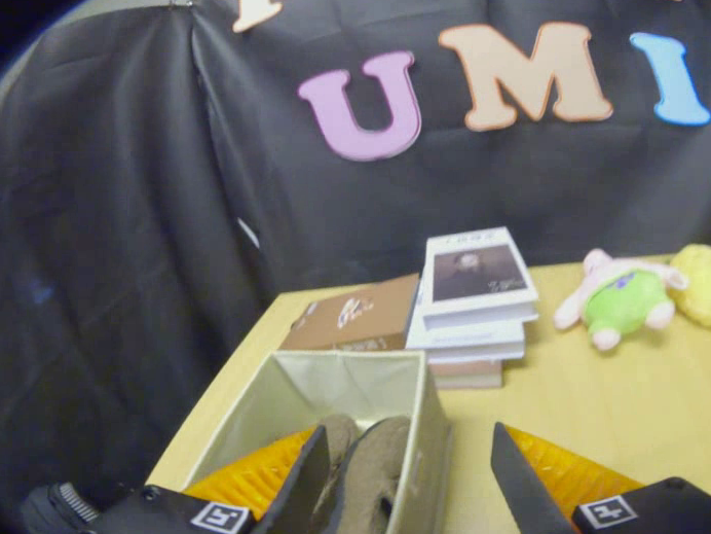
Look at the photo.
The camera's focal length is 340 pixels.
nearer item, the brown carton located at [354, 317] vs the plush toy located at [622, 304] = the plush toy
the table located at [673, 414] observed depth = 0.240 metres
larger camera distance the spot at [406, 145] or the spot at [304, 403] = the spot at [406, 145]
3D distance between the brown carton located at [354, 317] and the plush toy located at [622, 304] = 0.432 metres
